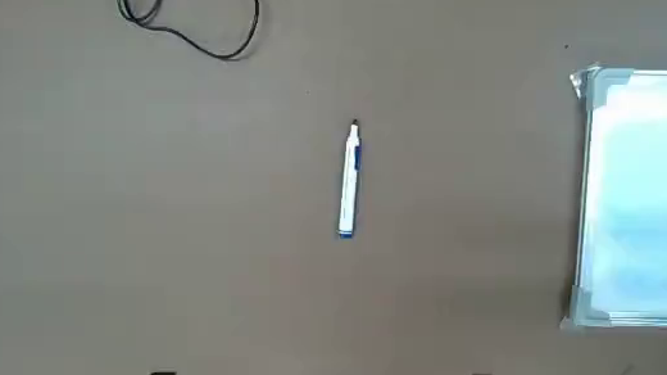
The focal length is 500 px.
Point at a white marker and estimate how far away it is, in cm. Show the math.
Location: (353, 143)
Endpoints: (345, 237), (356, 119)
Size in pixels = sqrt((356 - 345)**2 + (237 - 119)**2) = 119 px
True size ~ 13.7 cm
Depth = focal length * true size / size in pixels = 500 * 13.7 / 119 = 57.6 cm
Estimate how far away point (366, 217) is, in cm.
59.1
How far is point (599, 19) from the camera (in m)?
0.557
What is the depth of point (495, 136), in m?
0.575
